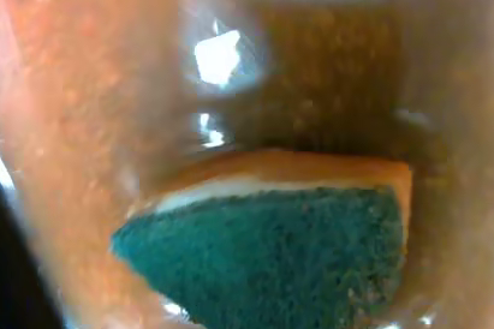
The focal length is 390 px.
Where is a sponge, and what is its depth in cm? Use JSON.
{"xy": [283, 274], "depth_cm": 6.5}
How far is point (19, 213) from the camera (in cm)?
8.9
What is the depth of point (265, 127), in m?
0.082
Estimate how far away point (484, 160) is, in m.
0.083
